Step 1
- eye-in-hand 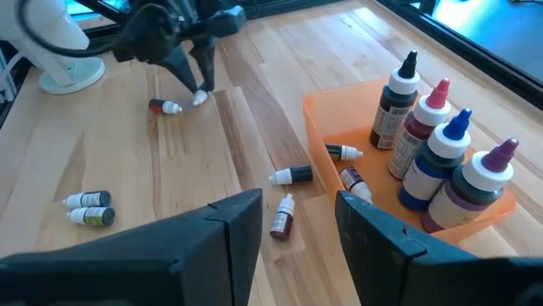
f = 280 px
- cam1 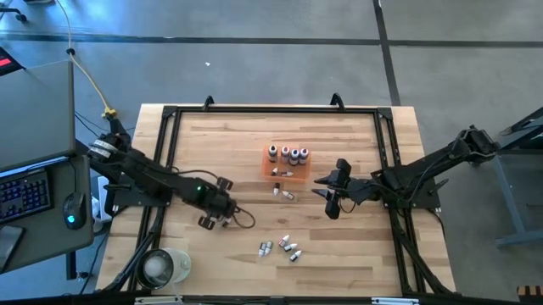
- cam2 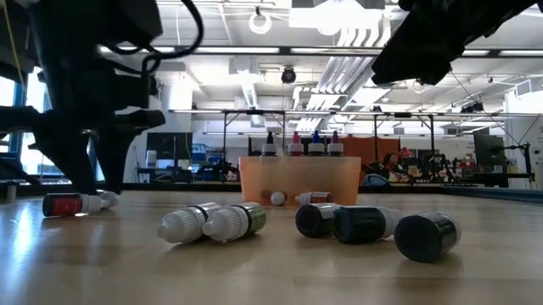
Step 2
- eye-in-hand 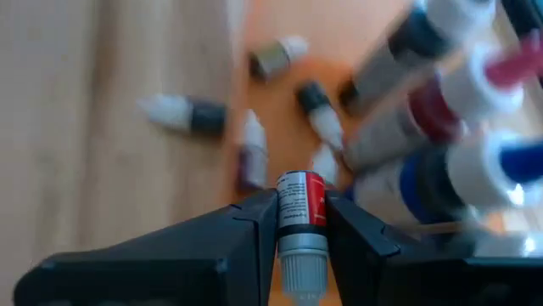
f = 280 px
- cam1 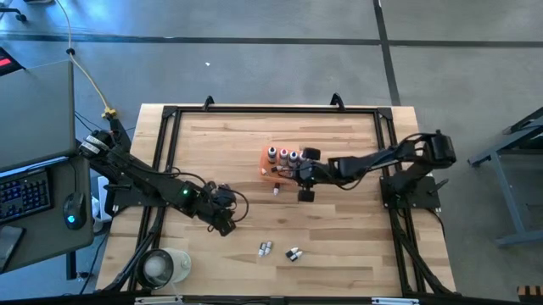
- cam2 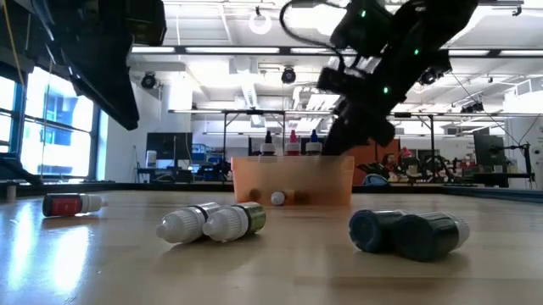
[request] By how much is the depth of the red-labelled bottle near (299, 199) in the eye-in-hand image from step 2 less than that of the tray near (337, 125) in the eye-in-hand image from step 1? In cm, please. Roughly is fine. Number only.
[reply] 26
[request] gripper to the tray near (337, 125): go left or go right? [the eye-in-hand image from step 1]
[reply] right
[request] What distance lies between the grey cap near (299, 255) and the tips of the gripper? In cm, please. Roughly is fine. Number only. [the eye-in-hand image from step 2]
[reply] 3
